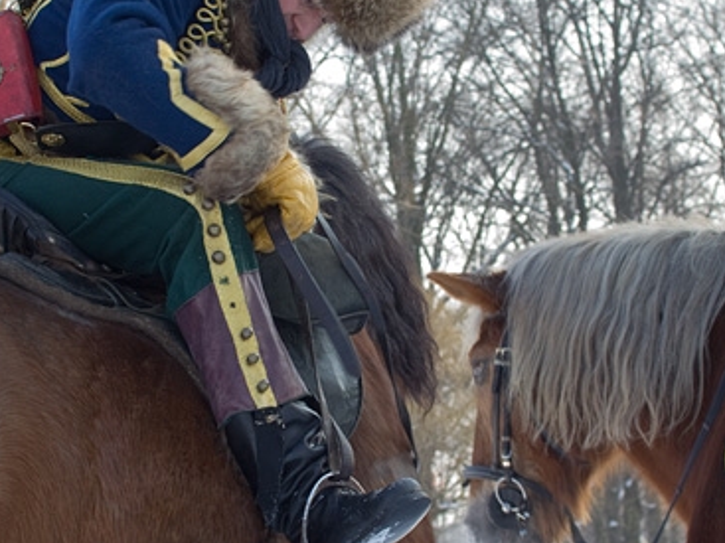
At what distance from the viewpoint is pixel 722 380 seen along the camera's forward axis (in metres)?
3.87

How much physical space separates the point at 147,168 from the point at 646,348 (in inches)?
64.9

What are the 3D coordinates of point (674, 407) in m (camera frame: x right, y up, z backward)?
(0.86, -0.37, -4.02)

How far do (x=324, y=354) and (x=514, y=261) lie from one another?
1.33 metres

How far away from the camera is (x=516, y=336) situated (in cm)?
432

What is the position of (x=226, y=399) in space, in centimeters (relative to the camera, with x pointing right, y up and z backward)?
(-27, -25, -285)

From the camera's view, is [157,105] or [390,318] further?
[390,318]

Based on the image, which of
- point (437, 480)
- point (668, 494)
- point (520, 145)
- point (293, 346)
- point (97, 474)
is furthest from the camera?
point (520, 145)

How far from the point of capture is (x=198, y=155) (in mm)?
2808

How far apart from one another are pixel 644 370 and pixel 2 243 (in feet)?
6.17

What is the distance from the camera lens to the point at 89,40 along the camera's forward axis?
281cm

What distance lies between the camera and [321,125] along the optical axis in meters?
21.9

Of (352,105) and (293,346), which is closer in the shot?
(293,346)

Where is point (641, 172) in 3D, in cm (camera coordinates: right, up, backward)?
(473, 168, -2487)

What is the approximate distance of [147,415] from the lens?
2766mm

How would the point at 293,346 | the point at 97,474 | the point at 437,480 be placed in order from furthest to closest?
1. the point at 437,480
2. the point at 293,346
3. the point at 97,474

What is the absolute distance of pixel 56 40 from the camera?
308 cm

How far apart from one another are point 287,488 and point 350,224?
1086 mm

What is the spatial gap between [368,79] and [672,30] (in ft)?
18.3

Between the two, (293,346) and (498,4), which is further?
(498,4)

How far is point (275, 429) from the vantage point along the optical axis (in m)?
2.85

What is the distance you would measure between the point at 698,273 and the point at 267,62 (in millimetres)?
1463

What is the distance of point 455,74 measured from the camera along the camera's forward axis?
80.6 ft
